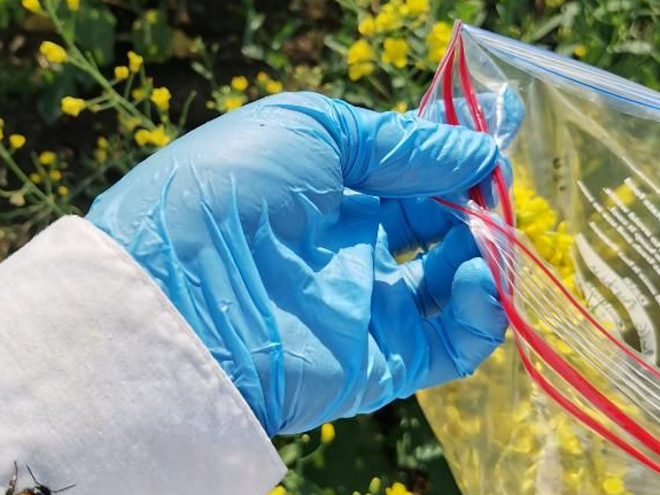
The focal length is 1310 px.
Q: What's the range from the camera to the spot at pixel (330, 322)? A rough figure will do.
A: 43 centimeters.
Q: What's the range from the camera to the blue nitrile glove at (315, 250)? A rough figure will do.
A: 44 centimeters.
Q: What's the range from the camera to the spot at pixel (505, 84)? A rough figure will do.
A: 48 centimeters.
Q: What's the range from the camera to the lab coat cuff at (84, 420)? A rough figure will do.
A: 36 centimeters.
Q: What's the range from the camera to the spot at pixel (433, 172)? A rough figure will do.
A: 45 centimeters.
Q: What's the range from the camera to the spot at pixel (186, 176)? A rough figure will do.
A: 40 centimeters.
